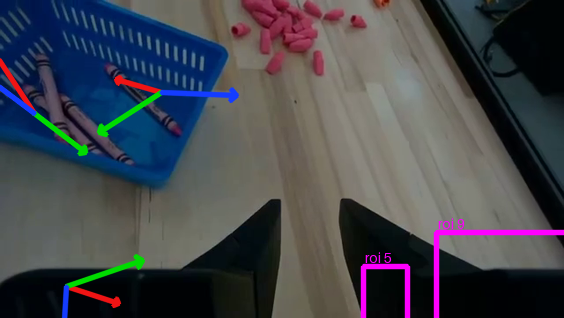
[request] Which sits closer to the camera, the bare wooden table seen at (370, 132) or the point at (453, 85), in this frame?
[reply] the bare wooden table seen at (370, 132)
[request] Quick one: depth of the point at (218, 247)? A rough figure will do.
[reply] approximately 0.07 metres
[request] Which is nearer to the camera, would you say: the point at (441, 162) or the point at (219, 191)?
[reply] the point at (219, 191)
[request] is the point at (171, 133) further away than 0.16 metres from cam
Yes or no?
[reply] yes
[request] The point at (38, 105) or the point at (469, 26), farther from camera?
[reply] the point at (469, 26)
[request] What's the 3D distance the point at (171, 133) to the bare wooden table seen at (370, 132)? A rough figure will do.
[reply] approximately 0.19 metres
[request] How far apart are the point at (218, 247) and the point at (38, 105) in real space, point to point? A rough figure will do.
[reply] approximately 0.22 metres
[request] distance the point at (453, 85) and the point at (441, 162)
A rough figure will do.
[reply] approximately 0.12 metres
